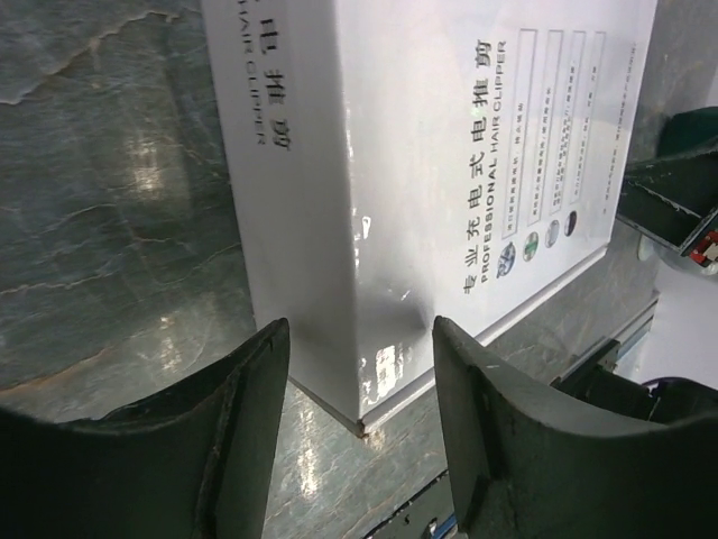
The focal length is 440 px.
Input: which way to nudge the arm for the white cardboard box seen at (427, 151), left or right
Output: right
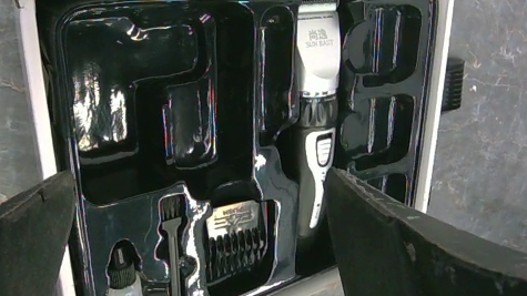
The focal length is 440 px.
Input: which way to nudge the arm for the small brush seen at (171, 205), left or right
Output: left
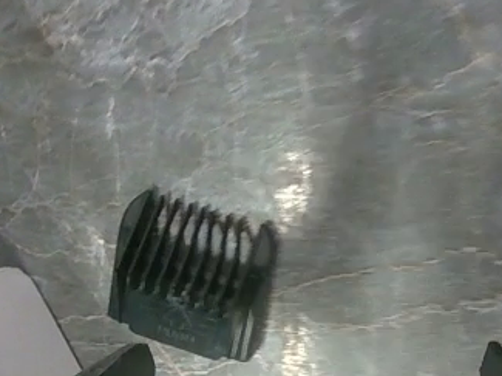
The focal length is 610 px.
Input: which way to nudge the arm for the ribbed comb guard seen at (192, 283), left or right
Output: left
